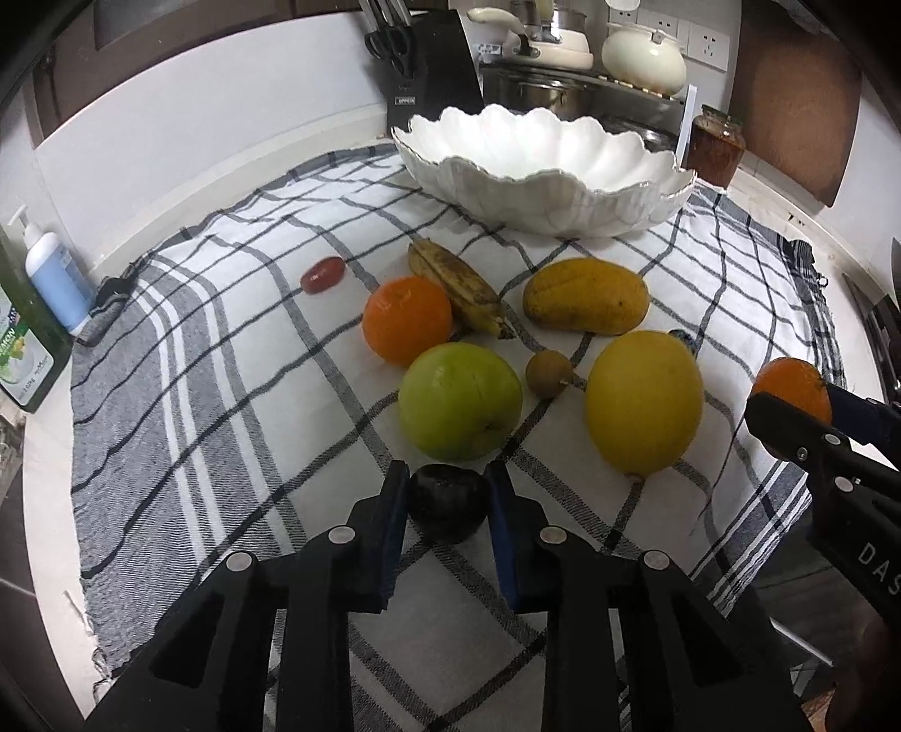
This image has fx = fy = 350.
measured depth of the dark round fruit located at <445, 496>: 11.5 cm.
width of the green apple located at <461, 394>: 4.7 cm.
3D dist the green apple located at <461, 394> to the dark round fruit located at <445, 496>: 3.6 cm.
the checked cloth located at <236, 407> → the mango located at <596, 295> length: 20.6 cm.
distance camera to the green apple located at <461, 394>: 12.1 cm.
